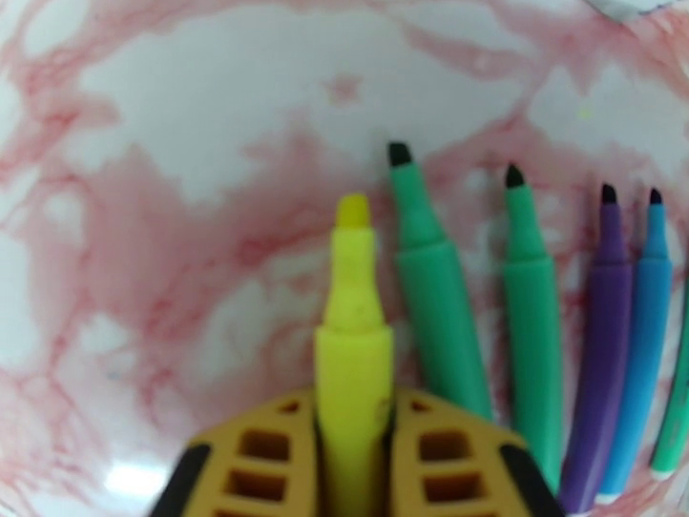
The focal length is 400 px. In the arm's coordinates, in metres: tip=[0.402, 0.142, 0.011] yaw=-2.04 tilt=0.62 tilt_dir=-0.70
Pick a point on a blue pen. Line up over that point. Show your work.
Blue pen: at (653, 268)
Spot straight below the gripper: (369, 410)
Error right in the image ≈ 0.099 m
Error up in the image ≈ 0.031 m
Image right, in the arm's axes = (cos(yaw), sin(yaw)) = (cos(-2.04), sin(-2.04)) = (-0.452, -0.892)
Image up, in the arm's axes = (-sin(yaw), cos(yaw)) = (0.892, -0.452)
Move = error right × image right + error up × image up = 0.099 × (-0.452, -0.892) + 0.031 × (0.892, -0.452) = (-0.017, -0.102) m
New position = tip + move = (0.402, 0.142) + (-0.017, -0.102) = (0.385, 0.040) m
Length of the move = √((-0.017)² + (-0.102)²) = 0.103 m
Lined up before the move (within 0.02 m)? 0.103 ≥ 0.02, so no
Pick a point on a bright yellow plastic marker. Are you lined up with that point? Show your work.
Bright yellow plastic marker: at (353, 339)
Spot straight below the gripper: (369, 410)
Error right in the image ≈ -0.007 m
Error up in the image ≈ 0.023 m
Image right, in the arm's axes = (cos(yaw), sin(yaw)) = (cos(-2.04), sin(-2.04)) = (-0.452, -0.892)
Image up, in the arm's axes = (-sin(yaw), cos(yaw)) = (0.892, -0.452)
Move = error right × image right + error up × image up = -0.007 × (-0.452, -0.892) + 0.023 × (0.892, -0.452) = (0.024, -0.004) m
New position = tip + move = (0.402, 0.142) + (0.024, -0.004) = (0.426, 0.138) m
Length of the move = √(0.024² + (-0.004)²) = 0.024 m
Lined up (within 0.02 m)? 0.024 ≥ 0.02, so no
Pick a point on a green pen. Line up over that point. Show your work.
Green pen: at (430, 274)
Spot straight below the gripper: (369, 410)
Error right in the image ≈ 0.013 m
Error up in the image ≈ 0.035 m
Image right, in the arm's axes = (cos(yaw), sin(yaw)) = (cos(-2.04), sin(-2.04)) = (-0.452, -0.892)
Image up, in the arm's axes = (-sin(yaw), cos(yaw)) = (0.892, -0.452)
Move = error right × image right + error up × image up = 0.013 × (-0.452, -0.892) + 0.035 × (0.892, -0.452) = (0.025, -0.027) m
New position = tip + move = (0.402, 0.142) + (0.025, -0.027) = (0.427, 0.115) m
Length of the move = √(0.025² + (-0.027)²) = 0.037 m
Lined up before the move (within 0.02 m)? 0.037 ≥ 0.02, so no
